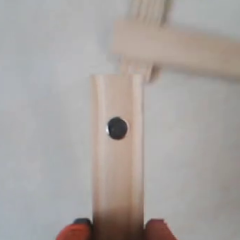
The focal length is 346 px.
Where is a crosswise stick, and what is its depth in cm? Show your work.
Position in the image: (207, 61)
Endpoints: (204, 75), (212, 34)
Span in pixels = sqrt((212 - 204)**2 + (75 - 34)**2) = 42 px
True span ~ 2.1 cm
Depth = focal length * true span / span in pixels = 346 * 2.1 / 42 = 17.3 cm
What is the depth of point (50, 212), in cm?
18.7
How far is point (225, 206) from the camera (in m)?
0.194
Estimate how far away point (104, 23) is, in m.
0.187
